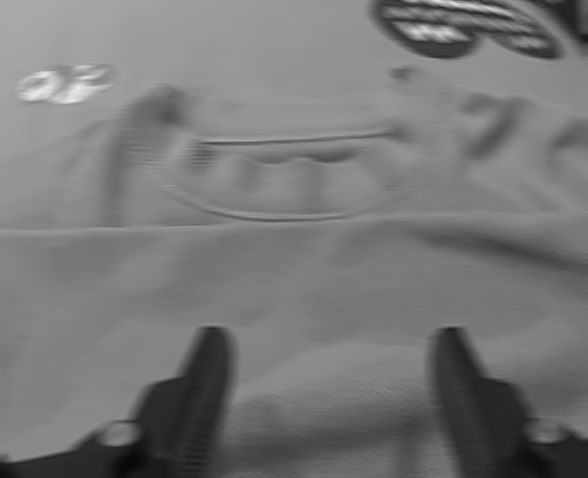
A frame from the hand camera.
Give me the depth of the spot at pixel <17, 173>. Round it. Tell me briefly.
Somewhere near 17 cm.
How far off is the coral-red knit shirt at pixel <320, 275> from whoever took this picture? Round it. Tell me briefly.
Maybe 16 cm.
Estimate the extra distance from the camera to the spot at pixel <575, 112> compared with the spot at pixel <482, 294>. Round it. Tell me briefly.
6 cm.
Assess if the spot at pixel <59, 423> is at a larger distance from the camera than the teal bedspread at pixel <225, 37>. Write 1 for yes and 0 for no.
0
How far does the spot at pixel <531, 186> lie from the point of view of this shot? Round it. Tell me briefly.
Somewhere near 19 cm.
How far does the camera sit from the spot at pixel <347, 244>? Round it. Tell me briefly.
Around 17 cm.
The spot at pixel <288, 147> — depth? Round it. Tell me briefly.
I'd estimate 19 cm.
